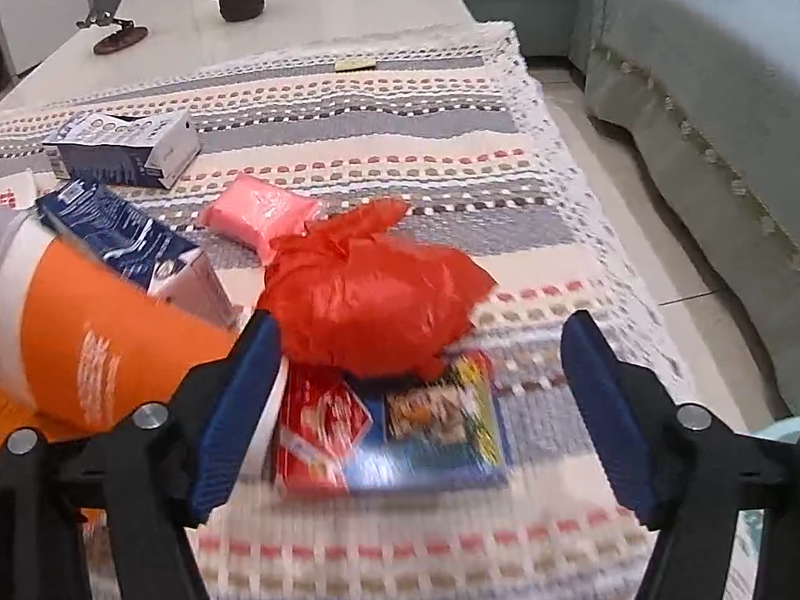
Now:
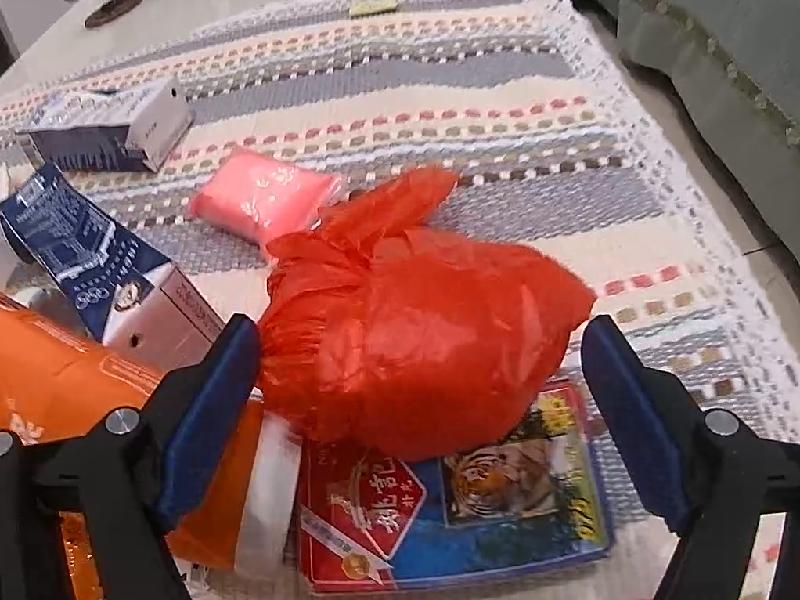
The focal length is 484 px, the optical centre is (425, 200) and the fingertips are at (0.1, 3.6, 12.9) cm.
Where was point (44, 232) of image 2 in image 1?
[87, 223]
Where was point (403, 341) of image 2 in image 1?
[361, 310]
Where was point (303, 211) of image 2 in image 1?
[292, 224]
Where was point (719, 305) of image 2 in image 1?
[613, 310]
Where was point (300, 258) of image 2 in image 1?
[293, 250]
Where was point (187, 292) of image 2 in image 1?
[208, 272]
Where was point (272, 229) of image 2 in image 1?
[269, 235]
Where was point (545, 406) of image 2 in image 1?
[461, 365]
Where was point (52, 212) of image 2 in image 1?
[92, 209]
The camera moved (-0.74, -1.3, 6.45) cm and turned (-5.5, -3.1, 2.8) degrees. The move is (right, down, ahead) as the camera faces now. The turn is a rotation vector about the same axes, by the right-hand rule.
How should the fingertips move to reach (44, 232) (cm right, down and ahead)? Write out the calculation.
In image 1: (87, 223)
Lens distortion: too large to triangulate
Depth by eye ≈ 15.4 cm
Right of the camera ≈ -15.8 cm
Down from the camera ≈ 1.3 cm
From the fingertips = (right, down, depth) - fingertips = (-15.8, 1.3, 15.4) - (0.1, 3.6, 12.9) = (-15.9, -2.3, 2.5) cm
If I closed now, would that point be between the fingertips? no
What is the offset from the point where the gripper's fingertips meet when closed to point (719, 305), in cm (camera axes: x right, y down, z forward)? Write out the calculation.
In image 1: (613, 310)
Lens distortion: too large to triangulate
Depth by eye ≈ 16.8 cm
Right of the camera ≈ 12.0 cm
Down from the camera ≈ 4.3 cm
From the fingertips = (right, down, depth) - fingertips = (12.0, 4.3, 16.8) - (0.1, 3.6, 12.9) = (11.9, 0.7, 3.9) cm
If I closed now, would that point be between the fingertips? no
